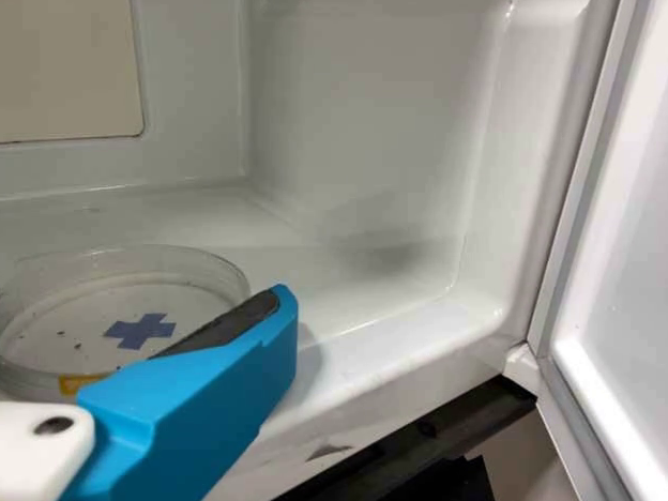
The distance from the camera to pixel (476,207) comes out to 24cm.
From the door at (631,263) to the incubator at (384,155) it is 14cm.
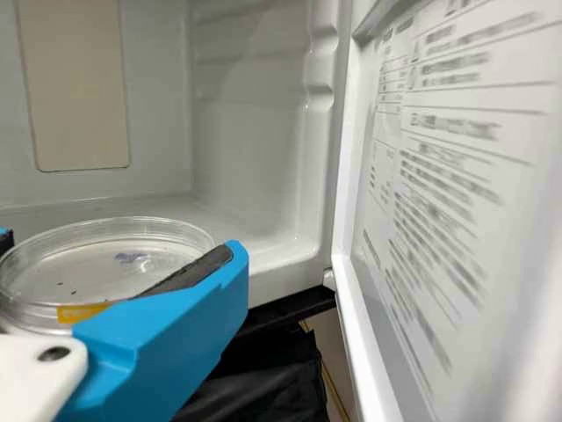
The distance from the camera to pixel (3,88) comes out to 43cm.
From pixel (84,142) to pixel (31,76) it is 9cm.
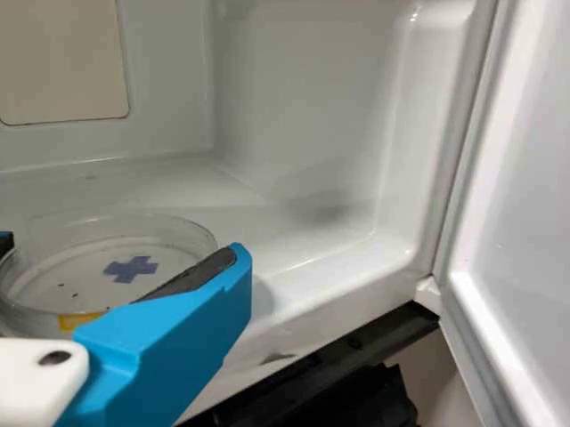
The distance from the camera to the incubator at (294,132) comes out to 32cm.
From pixel (440,165) to the incubator at (294,132) it is 13cm.
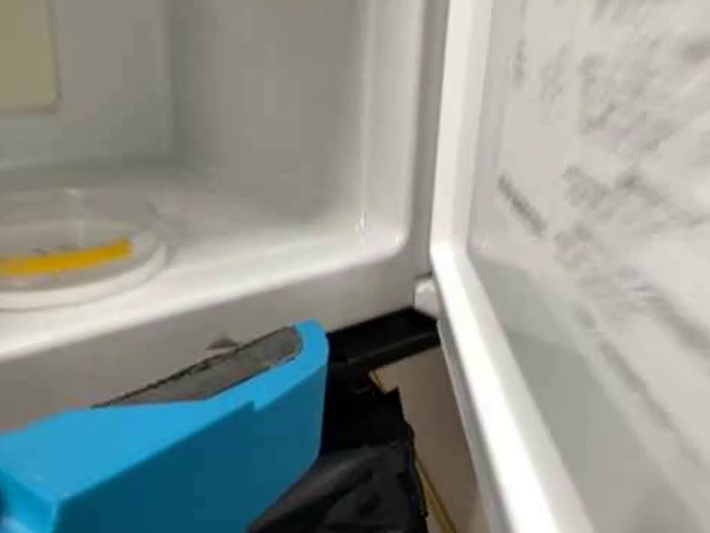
The distance from the camera to pixel (194,194) comes out to 43cm.
From pixel (389,471) to the white box-shaped incubator at (270,247) it is 12cm.
